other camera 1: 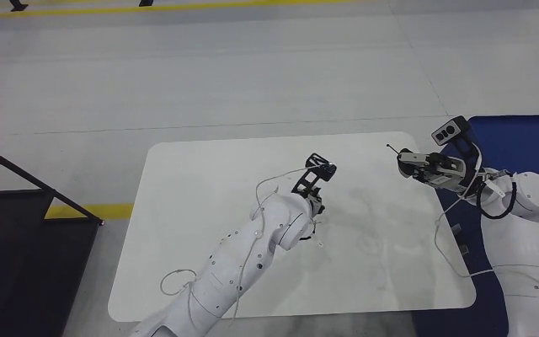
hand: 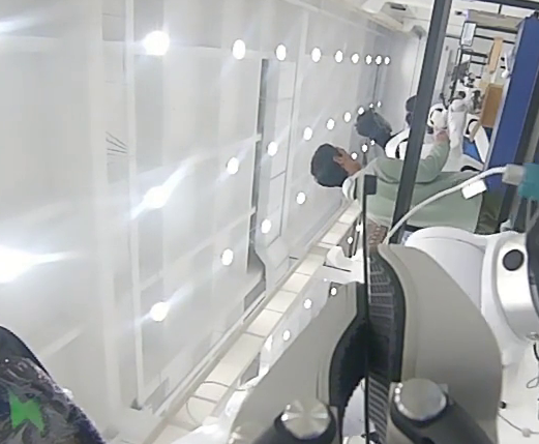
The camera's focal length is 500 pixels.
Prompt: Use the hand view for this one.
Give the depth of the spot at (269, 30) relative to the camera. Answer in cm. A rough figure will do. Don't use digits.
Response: Six hundred eighty-two centimetres.

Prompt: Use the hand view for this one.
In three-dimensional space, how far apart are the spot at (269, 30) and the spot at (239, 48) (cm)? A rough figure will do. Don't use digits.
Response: Seventy-seven centimetres.

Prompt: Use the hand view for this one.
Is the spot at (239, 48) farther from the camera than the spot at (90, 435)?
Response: Yes.

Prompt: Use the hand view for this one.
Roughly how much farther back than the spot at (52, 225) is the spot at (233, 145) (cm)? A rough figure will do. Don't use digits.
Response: Two hundred one centimetres.

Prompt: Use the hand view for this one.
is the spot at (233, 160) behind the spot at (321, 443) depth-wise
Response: Yes.

